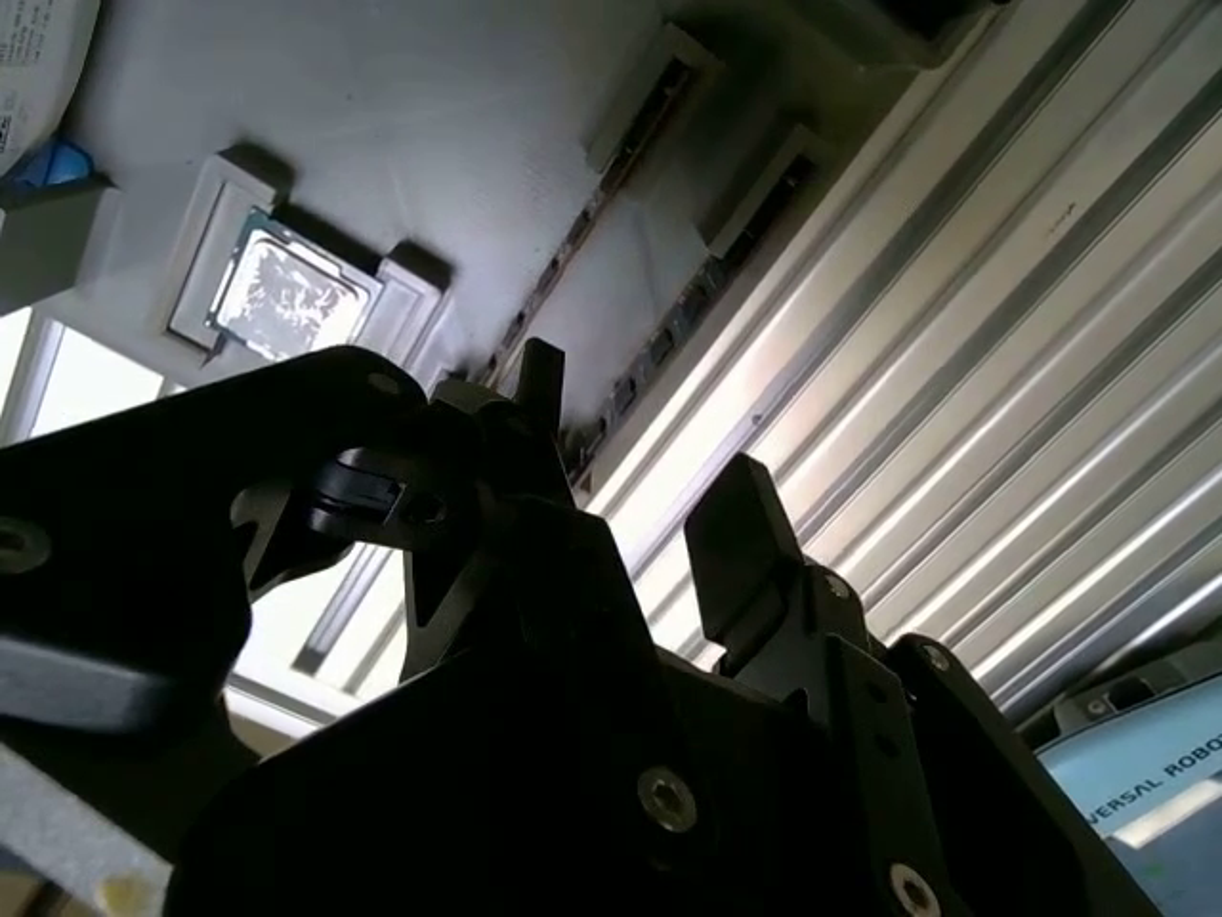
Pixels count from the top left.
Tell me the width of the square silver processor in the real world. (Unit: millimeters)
37 millimeters
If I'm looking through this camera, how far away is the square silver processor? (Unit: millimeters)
202 millimeters
